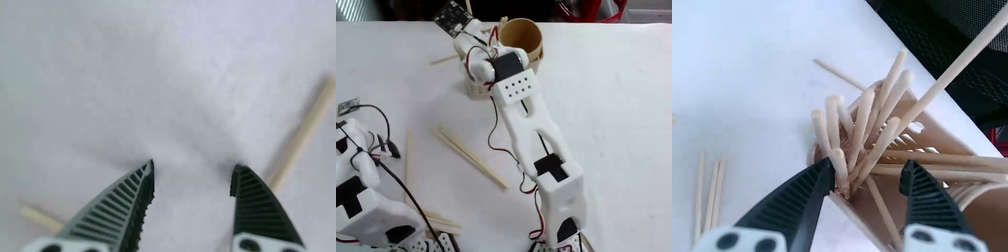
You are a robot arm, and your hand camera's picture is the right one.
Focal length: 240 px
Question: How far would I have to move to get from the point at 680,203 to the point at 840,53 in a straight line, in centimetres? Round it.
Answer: 26 cm

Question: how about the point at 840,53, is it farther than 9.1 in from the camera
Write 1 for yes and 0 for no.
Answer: 1

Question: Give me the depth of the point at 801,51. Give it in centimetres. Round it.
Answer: 31 cm

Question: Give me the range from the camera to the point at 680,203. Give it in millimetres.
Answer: 232 mm

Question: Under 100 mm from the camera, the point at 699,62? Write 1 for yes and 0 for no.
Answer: 0

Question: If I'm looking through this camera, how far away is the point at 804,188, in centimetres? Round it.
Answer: 10 cm

